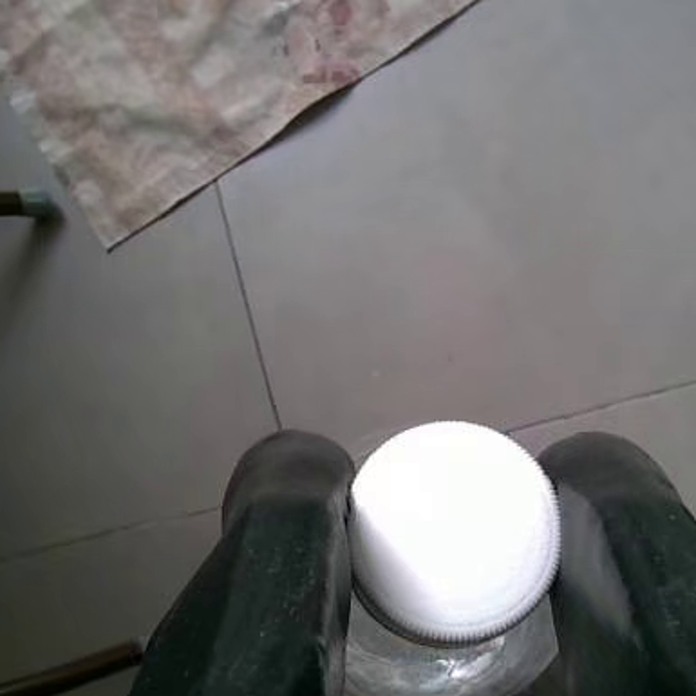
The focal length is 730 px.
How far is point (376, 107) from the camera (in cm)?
64.0
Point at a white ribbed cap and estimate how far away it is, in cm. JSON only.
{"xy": [456, 510], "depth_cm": 8.5}
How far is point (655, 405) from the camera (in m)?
0.64
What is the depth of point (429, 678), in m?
0.10
